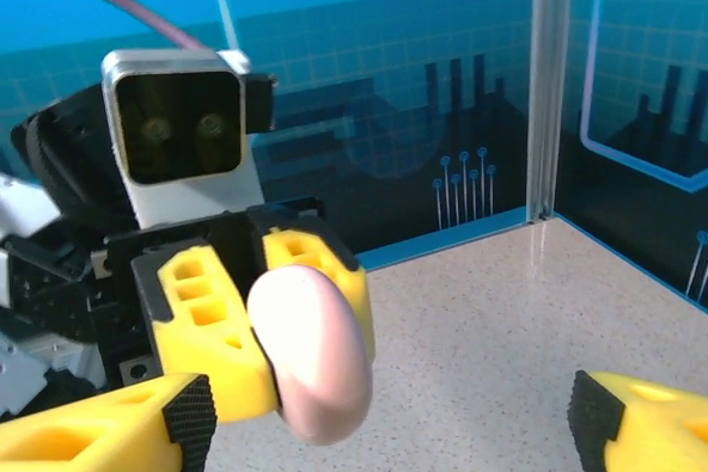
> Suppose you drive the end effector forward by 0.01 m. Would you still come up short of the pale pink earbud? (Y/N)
Y
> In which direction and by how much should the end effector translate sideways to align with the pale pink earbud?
left 0.021 m
